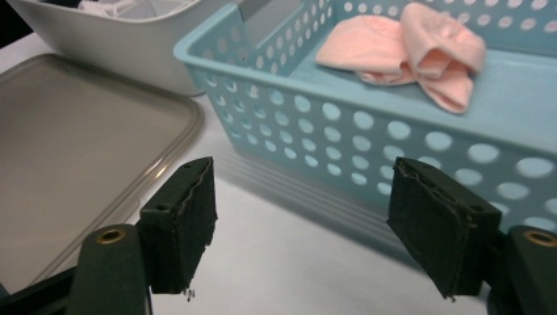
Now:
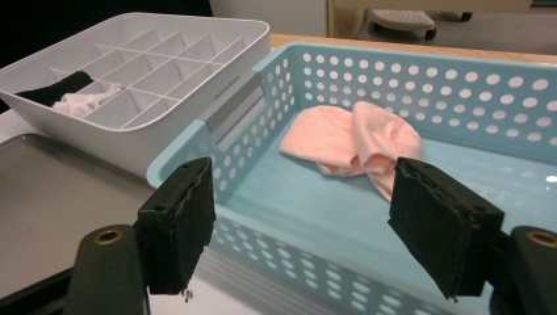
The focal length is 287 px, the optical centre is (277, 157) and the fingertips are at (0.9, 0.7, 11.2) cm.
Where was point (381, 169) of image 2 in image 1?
[438, 71]
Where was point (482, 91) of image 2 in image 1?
out of view
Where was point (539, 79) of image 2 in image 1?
out of view
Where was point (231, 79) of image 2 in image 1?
out of view
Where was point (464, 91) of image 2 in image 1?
out of view
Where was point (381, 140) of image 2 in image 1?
[439, 38]
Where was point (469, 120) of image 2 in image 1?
[548, 20]
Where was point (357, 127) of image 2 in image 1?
[410, 26]
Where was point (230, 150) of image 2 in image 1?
[263, 50]
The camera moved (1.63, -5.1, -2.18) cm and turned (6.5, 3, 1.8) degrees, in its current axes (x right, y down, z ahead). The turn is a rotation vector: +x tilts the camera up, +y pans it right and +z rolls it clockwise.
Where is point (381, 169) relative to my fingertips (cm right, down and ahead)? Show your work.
In image 1: (438, 71)
Lens distortion: small
Corrected for the turn = (438, 71) rotated by (-6.5, -3, -1.8) degrees = (413, 103)
Disparity in y = 103 − 169 = -66 px
Pixels from centre = 103 − 157 = -54 px
Depth = (focal length × move down − pixels from centre × move ahead) / disparity = (287 × (-5.1) − (-54) × (-2.18)) / (-66) = (-1463.7 − 117.72) / (-66) = -1581.42 / (-66) = 24.0 cm
Right of the camera = (x − centre x) × depth / focal length = (381 − 277) × 24.0 / 287 = 8.7 cm
Down from the camera = (y − centre y) × depth / focal length = (169 − 157) × 24.0 / 287 = 1.0 cm
From the fingertips = (right, down, depth) − fingertips = (8.7, 1.0, 24.0) − (0.9, 0.7, 11.2) = (7.8, 0.3, 12.8) cm
Between the fingers? no
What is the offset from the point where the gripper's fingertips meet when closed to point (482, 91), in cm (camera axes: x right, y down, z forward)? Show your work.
In image 1: out of view, so can't triangulate
Estimated depth ≈ 23.7 cm
Right of the camera ≈ 17.2 cm
Down from the camera ≈ -5.5 cm
From the fingertips = (right, down, depth) − fingertips = (17.2, -5.5, 23.7) − (0.9, 0.7, 11.2) = (16.3, -6.2, 12.5) cm
Between the fingers? no
